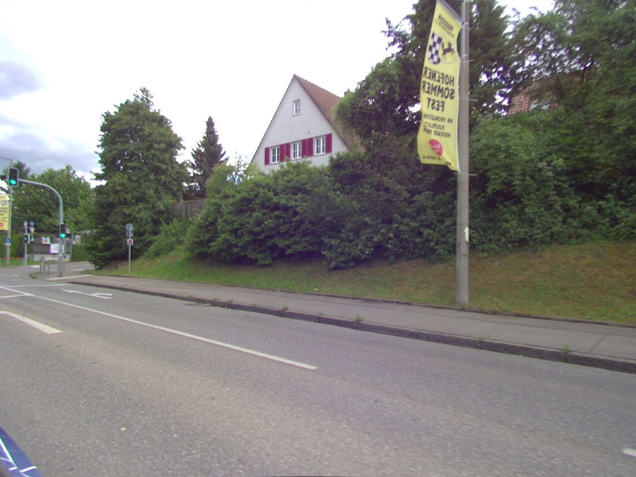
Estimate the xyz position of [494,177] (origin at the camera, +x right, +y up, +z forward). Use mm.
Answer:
(4832, 1611, 10971)

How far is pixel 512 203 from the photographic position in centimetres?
1126

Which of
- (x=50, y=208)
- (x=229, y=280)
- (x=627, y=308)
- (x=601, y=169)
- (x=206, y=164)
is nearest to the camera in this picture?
(x=627, y=308)

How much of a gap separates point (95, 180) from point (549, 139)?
2825 cm

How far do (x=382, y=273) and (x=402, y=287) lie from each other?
1.30m

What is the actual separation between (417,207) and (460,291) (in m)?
5.59

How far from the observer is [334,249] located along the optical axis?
46.3 feet

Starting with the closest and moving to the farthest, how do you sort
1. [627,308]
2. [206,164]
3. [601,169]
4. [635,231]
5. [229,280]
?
1. [627,308]
2. [635,231]
3. [601,169]
4. [229,280]
5. [206,164]

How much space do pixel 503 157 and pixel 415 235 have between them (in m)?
3.35

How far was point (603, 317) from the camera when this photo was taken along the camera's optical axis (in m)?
7.74

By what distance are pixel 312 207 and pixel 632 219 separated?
9702mm

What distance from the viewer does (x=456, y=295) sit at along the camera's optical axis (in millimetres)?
10116

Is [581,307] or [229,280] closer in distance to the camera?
[581,307]

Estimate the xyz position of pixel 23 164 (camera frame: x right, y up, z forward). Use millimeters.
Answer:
(-45773, 11190, 60706)

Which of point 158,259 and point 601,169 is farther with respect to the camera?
point 158,259

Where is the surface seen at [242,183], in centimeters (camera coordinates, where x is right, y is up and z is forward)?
(-350, 246, 1829)

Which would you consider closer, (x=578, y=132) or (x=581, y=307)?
(x=581, y=307)

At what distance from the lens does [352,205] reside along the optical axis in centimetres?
1314

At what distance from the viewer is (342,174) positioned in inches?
611

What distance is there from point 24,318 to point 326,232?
9237 millimetres

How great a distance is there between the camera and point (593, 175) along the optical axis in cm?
1079

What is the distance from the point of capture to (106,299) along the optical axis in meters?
12.4

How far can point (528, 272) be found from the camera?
10006mm
